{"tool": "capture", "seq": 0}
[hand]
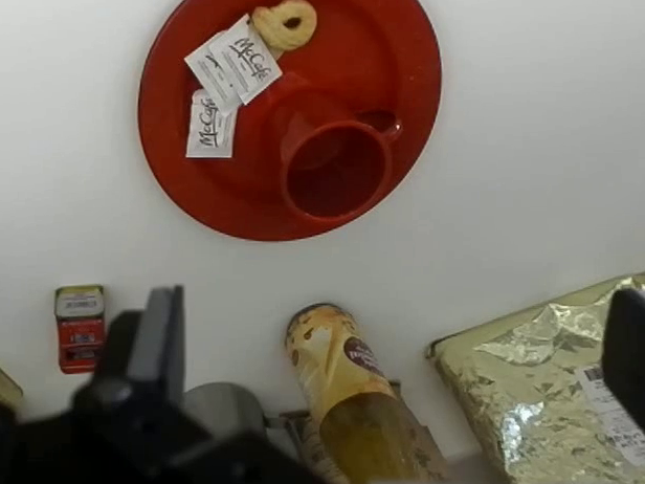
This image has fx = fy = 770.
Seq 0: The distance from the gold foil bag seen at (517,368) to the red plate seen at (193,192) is 39.2 centimeters.
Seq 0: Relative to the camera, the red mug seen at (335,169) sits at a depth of 66.2 centimeters.
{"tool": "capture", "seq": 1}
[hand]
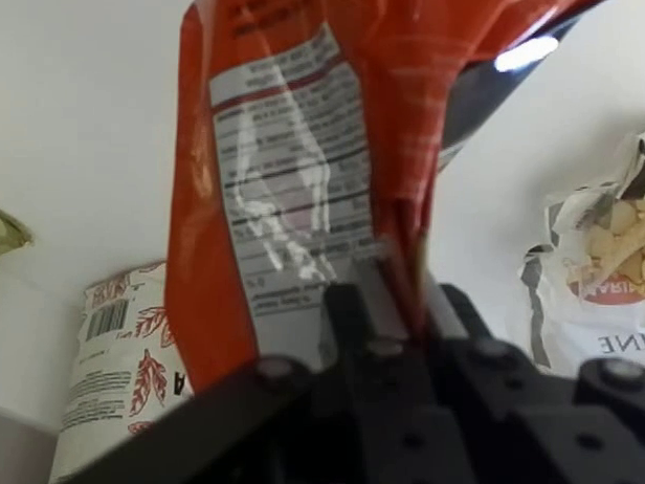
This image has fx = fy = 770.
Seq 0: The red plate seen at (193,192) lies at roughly 67.8 centimeters from the camera.
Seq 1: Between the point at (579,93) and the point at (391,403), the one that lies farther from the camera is the point at (579,93).
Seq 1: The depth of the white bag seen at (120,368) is 47.7 centimeters.
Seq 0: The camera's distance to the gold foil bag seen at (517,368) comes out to 82.6 centimeters.
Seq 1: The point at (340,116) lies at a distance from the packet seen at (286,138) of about 1.4 centimeters.
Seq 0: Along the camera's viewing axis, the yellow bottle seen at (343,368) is 72.7 centimeters out.
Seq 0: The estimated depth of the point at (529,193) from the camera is 78.2 centimeters.
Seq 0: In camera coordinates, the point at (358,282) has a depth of 79.6 centimeters.
